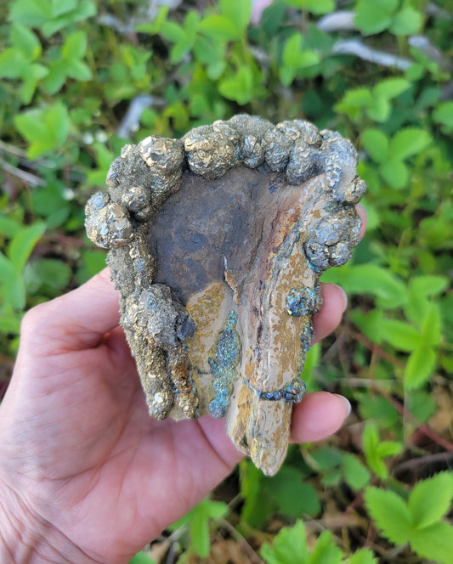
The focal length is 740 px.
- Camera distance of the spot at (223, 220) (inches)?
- Its depth is about 10.7 inches.
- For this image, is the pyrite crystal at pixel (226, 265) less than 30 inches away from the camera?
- yes
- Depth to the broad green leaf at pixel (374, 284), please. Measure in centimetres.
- Its depth is about 31.2 centimetres.
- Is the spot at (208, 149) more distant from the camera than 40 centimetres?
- no
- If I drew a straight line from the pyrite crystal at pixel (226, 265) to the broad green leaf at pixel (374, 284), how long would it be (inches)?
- They're about 2.8 inches apart.
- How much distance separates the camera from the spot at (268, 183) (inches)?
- 10.9 inches from the camera.
